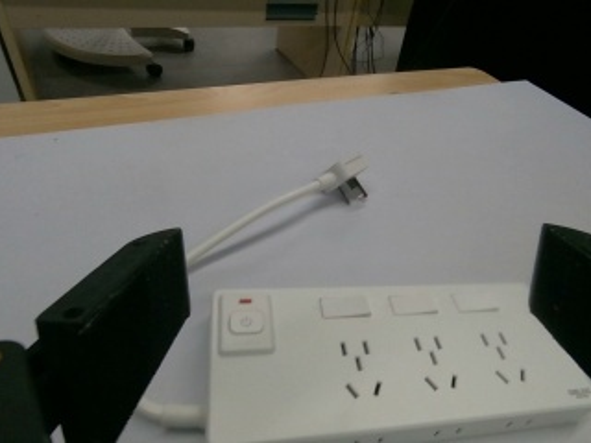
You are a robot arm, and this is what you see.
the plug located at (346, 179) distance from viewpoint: 32.8 cm.
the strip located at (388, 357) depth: 21.6 cm.
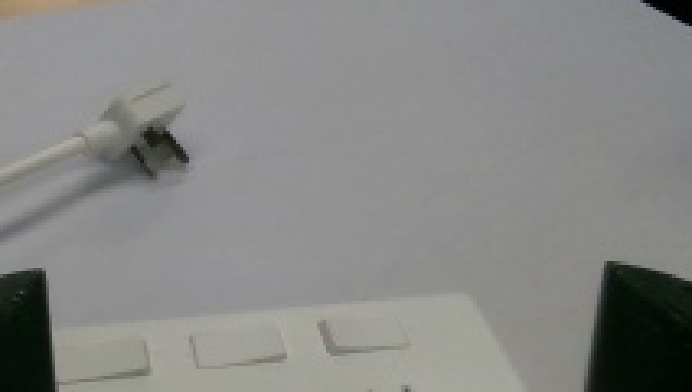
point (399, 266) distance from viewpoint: 30.9 cm.
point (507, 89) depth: 45.8 cm.
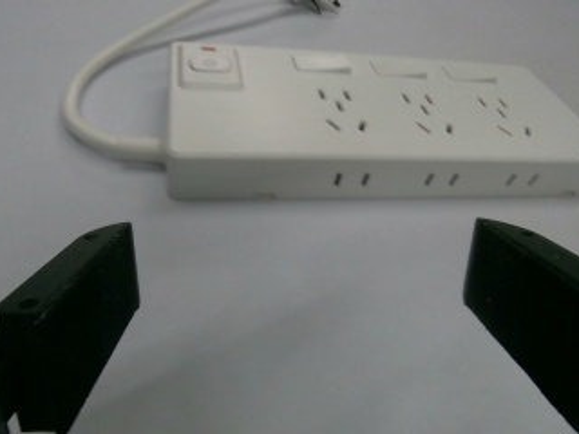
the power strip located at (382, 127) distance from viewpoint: 17.9 cm.
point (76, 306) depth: 6.8 cm.
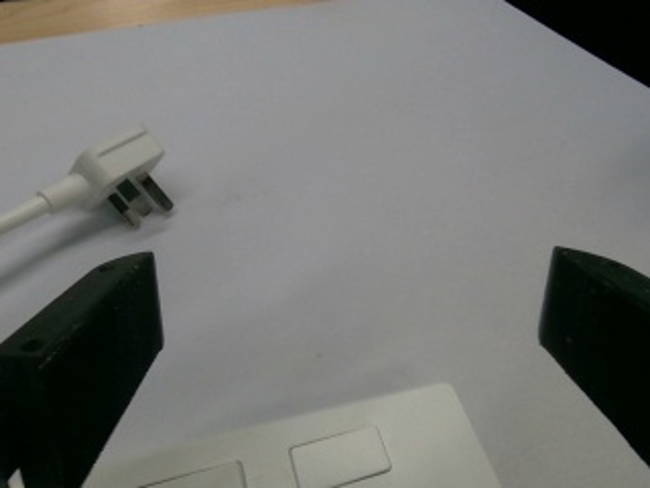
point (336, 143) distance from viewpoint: 27.0 cm.
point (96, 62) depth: 26.9 cm.
